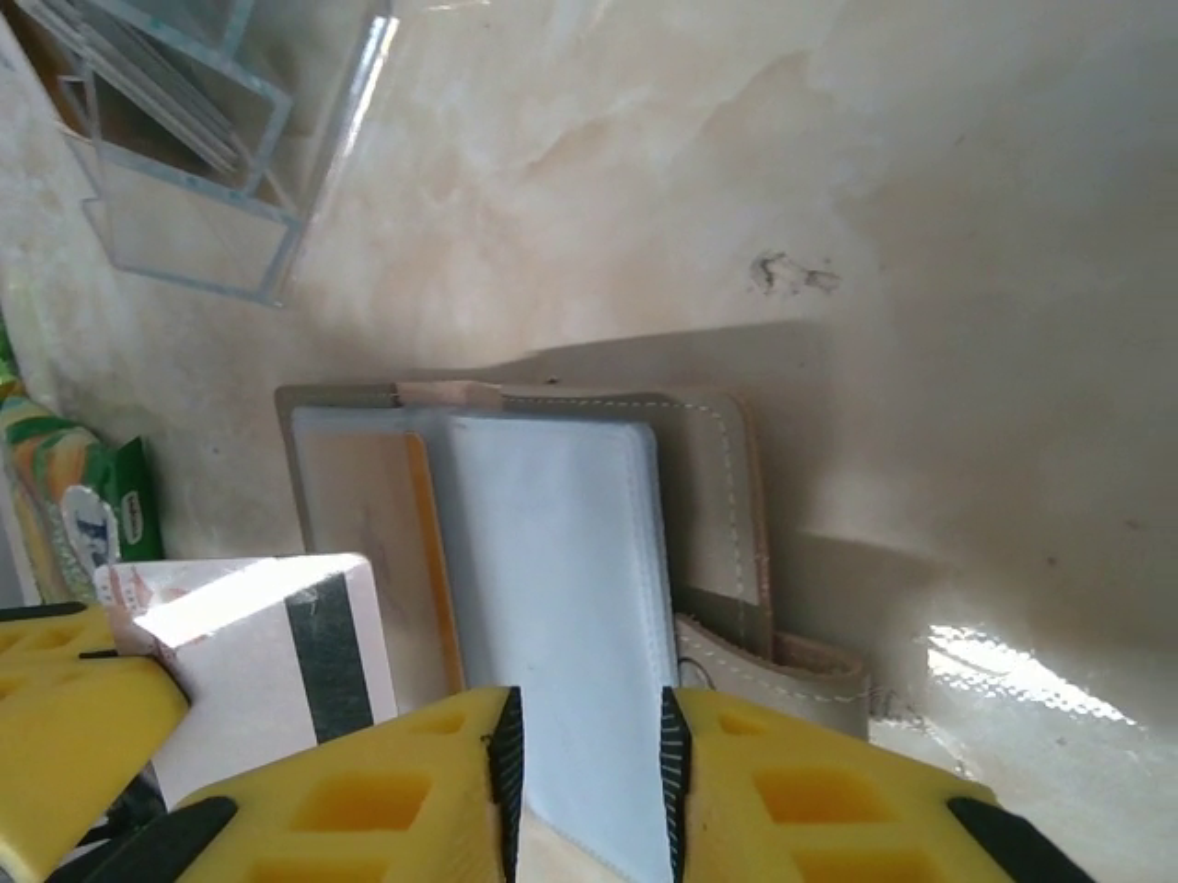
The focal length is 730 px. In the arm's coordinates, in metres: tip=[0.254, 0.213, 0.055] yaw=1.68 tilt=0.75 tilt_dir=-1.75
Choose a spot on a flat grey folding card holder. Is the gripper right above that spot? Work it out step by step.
Flat grey folding card holder: at (553, 534)
Going straight down, the gripper lands at: (717, 636)
Gap right in the image: about -0.036 m
Gap up in the image: about 0.008 m
Image right, in the arm's axes = (cos(yaw), sin(yaw)) = (cos(1.68), sin(1.68)) = (-0.109, 0.994)
Image up, in the arm's axes = (-sin(yaw), cos(yaw)) = (-0.994, -0.109)
Move = gap right * image right + gap up * image up = -0.036 * (-0.109, 0.994) + 0.008 * (-0.994, -0.109) = (-0.004, -0.037) m
Goal = tip + move = (0.254, 0.213) + (-0.004, -0.037) = (0.250, 0.176) m
Distance to move = sqrt((-0.004)^2 + (-0.037)^2) = 0.037 m
Lined up (within 0.02 m)? 0.037 >= 0.02, so no
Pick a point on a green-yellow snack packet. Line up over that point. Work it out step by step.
Green-yellow snack packet: at (65, 506)
Going straight down, the gripper lands at: (717, 636)
Gap right in the image: about -0.319 m
Gap up in the image: about -0.046 m, after correcting for the viewing angle (in raw pixels, the point is above the landing spot)
Image right, in the arm's axes = (cos(yaw), sin(yaw)) = (cos(1.68), sin(1.68)) = (-0.109, 0.994)
Image up, in the arm's axes = (-sin(yaw), cos(yaw)) = (-0.994, -0.109)
Move = gap right * image right + gap up * image up = -0.319 * (-0.109, 0.994) + (-0.046) * (-0.994, -0.109) = (0.080, -0.312) m
Goal = tip + move = (0.254, 0.213) + (0.080, -0.312) = (0.334, -0.099) m
Distance to move = sqrt(0.080^2 + (-0.312)^2) = 0.322 m
Lined up to begin with (within 0.02 m)? 0.322 >= 0.02, so no
